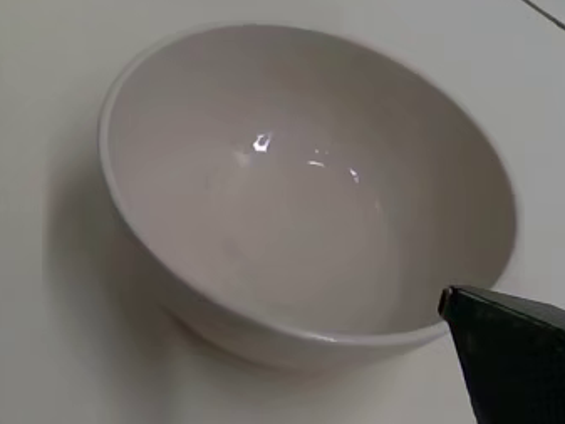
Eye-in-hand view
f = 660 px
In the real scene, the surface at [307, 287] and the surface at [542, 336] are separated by 0.161 m, point to point.
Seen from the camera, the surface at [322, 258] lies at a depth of 0.249 m.
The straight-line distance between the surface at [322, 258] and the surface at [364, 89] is 0.068 m.
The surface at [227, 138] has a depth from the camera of 0.259 m.
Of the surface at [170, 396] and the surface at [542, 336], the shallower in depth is the surface at [542, 336].
